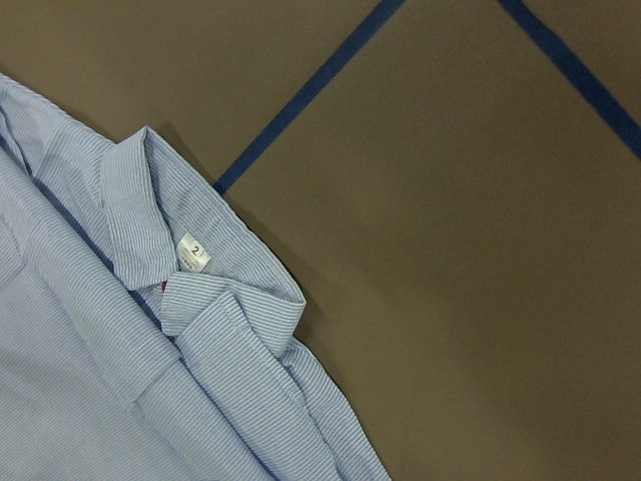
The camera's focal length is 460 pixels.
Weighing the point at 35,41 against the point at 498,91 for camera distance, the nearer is the point at 498,91.
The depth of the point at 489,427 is 0.28 m.
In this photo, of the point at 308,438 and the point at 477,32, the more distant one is the point at 308,438.
